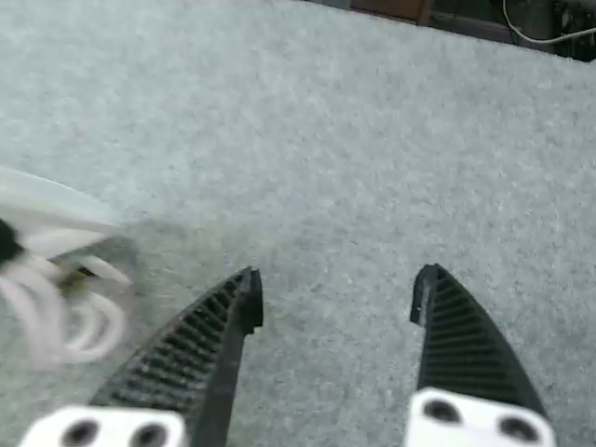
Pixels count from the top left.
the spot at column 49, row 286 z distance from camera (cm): 22
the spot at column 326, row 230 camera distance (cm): 30
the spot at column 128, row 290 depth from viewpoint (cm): 29
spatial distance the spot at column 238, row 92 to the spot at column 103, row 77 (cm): 12
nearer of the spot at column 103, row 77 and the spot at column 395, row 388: spot at column 395, row 388
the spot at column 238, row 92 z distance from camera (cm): 36
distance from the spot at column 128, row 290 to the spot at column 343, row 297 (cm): 14
